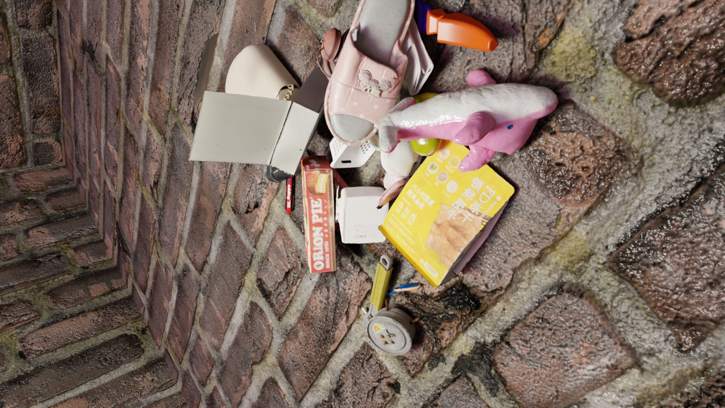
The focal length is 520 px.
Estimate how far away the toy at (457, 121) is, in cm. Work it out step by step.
Edge pixels: (386, 152), (546, 87)
Real size ≈ 26.3 cm
Size in pixels = √((546 − 386)² + (152 − 87)²) = 173 px
Depth = focal length × real size / size in pixels = 520 × 26.3 / 173 = 79.1 cm
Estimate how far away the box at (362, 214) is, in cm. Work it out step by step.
Edge pixels: (362, 186), (362, 243)
Real size ≈ 12.0 cm
Size in pixels = 243 − 186 = 57 px
Depth = focal length × real size / size in pixels = 520 × 12.0 / 57 = 109.5 cm
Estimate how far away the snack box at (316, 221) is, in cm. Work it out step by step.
Edge pixels: (315, 155), (323, 272)
Real size ≈ 25.4 cm
Size in pixels = √((323 − 315)² + (272 − 155)²) = 117 px
Depth = focal length × real size / size in pixels = 520 × 25.4 / 117 = 112.9 cm
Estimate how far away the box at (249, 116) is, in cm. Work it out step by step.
Edge pixels: (197, 121), (318, 121)
Real size ≈ 23.3 cm
Size in pixels = 318 − 197 = 121 px
Depth = focal length × real size / size in pixels = 520 × 23.3 / 121 = 100.1 cm
